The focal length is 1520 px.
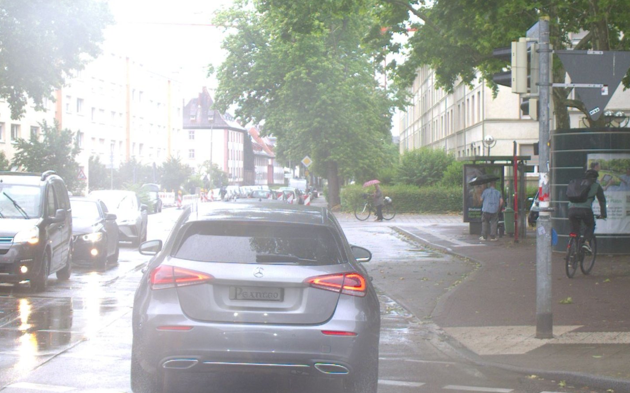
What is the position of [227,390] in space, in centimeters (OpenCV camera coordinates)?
(-58, 128, 1012)

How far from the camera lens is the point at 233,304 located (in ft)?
33.3

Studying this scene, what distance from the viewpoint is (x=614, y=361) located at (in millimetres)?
14384

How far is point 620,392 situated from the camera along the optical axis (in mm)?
12317

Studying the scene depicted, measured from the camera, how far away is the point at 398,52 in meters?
46.0

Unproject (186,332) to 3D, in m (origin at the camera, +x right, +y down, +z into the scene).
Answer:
(-0.85, 0.90, 10.10)

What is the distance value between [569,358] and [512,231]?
31.4m

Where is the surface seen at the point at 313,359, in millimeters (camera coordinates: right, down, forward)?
(-10, 1081, 10110)

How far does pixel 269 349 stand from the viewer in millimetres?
10061

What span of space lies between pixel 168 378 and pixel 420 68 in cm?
3971

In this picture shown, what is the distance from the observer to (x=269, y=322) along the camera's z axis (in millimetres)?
10165

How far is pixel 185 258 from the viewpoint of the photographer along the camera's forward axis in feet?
33.3

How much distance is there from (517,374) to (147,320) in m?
4.79

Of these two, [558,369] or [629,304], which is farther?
[629,304]

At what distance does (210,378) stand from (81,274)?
110 cm

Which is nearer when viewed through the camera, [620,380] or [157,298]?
[157,298]

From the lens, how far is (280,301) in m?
10.2

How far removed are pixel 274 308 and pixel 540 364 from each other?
16.1ft

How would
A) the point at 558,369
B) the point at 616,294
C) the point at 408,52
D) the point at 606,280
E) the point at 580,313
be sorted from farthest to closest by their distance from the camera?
the point at 408,52
the point at 606,280
the point at 616,294
the point at 580,313
the point at 558,369

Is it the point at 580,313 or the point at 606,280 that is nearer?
the point at 580,313

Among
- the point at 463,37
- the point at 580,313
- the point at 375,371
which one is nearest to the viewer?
the point at 375,371

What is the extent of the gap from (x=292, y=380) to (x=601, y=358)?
572cm

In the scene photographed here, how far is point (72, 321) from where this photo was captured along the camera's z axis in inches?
390
